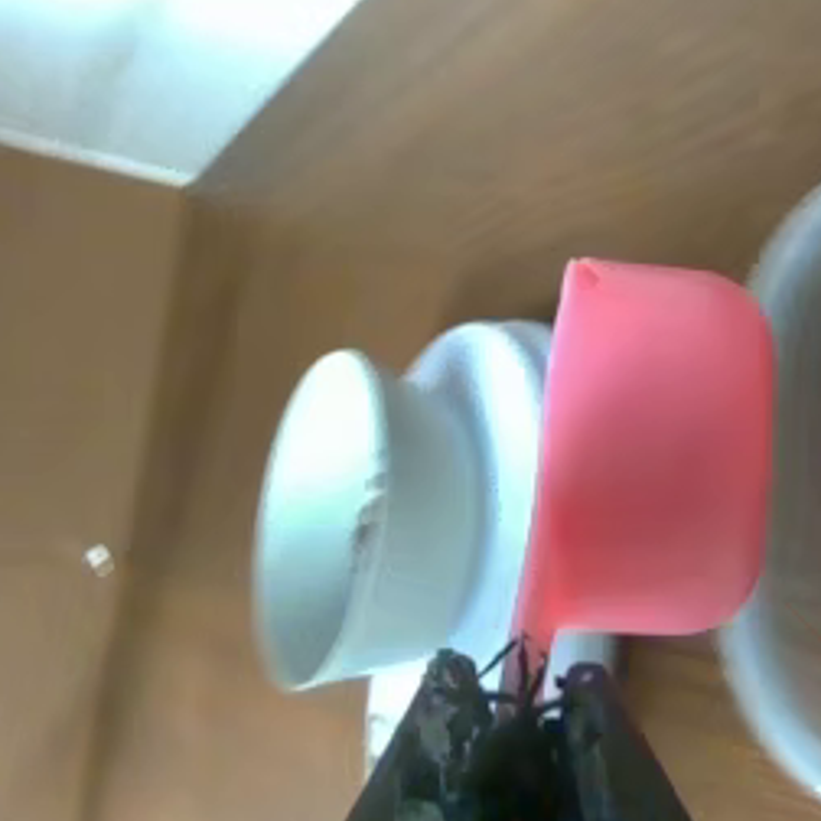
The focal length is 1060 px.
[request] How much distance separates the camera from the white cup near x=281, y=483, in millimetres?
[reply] 428mm
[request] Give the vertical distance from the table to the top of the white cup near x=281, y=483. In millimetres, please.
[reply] 87mm
